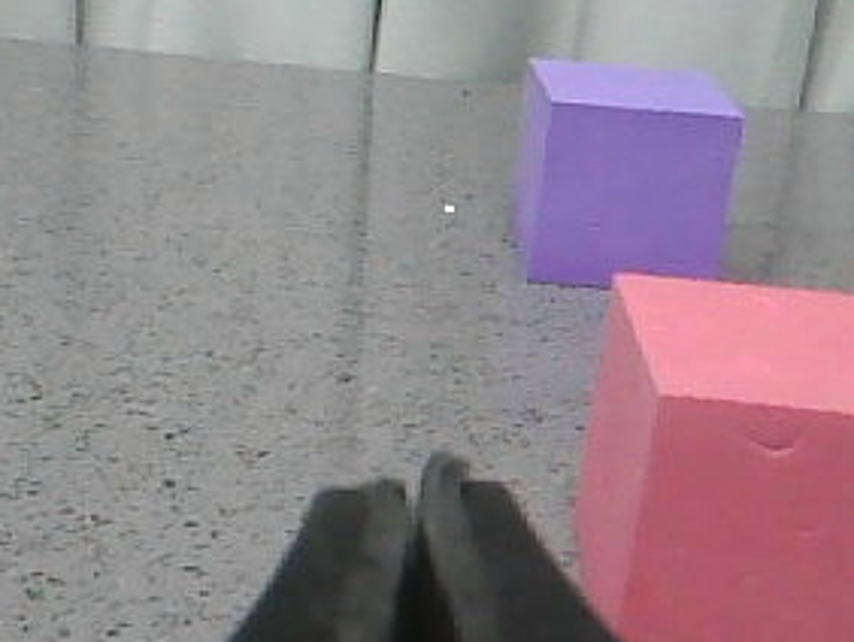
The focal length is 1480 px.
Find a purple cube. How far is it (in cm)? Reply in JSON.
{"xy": [625, 183], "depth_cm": 45.7}
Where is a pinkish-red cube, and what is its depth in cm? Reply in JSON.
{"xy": [785, 443], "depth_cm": 26.0}
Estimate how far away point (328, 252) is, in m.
0.475
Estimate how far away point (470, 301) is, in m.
0.447
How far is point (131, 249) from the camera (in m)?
0.462
